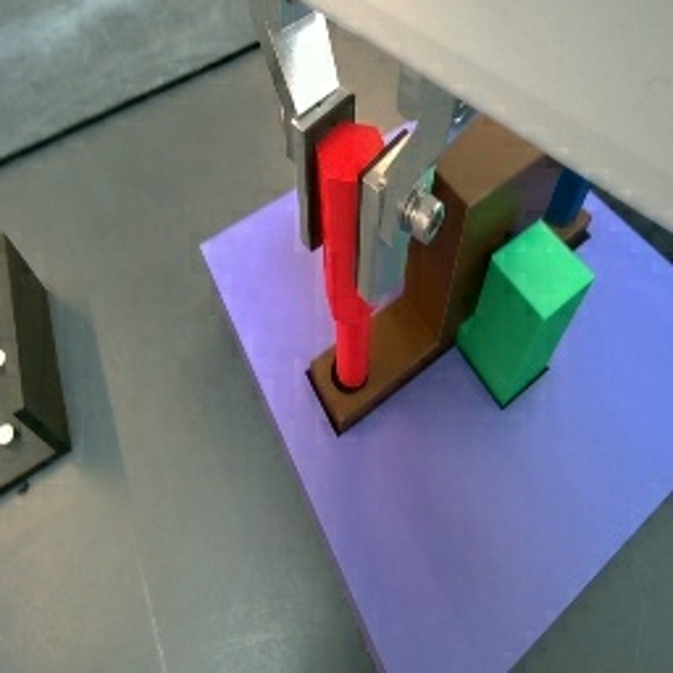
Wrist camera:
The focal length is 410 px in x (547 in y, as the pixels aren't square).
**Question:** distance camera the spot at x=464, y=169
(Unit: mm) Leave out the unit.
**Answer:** 162

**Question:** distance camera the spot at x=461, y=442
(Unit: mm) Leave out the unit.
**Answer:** 199

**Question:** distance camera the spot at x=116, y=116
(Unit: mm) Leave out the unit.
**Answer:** 417

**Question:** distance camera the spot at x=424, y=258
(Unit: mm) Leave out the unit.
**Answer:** 194

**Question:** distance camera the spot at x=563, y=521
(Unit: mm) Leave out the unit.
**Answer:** 181

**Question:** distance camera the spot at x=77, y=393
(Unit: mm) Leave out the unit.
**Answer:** 284

